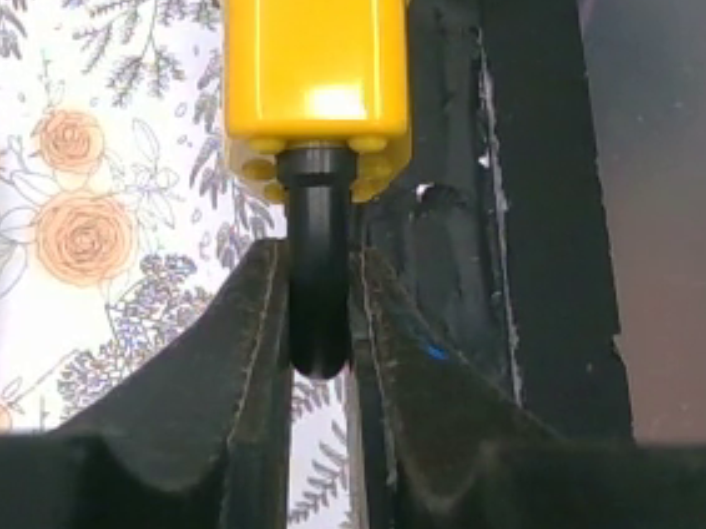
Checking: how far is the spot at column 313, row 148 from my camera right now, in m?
0.119 m.
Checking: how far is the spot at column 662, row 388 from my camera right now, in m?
0.460 m.
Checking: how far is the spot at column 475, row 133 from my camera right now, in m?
0.458 m.
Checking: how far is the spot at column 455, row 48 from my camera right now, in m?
0.463 m.
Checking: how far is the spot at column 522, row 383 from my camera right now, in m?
0.439 m.
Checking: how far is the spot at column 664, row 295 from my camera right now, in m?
0.470 m.
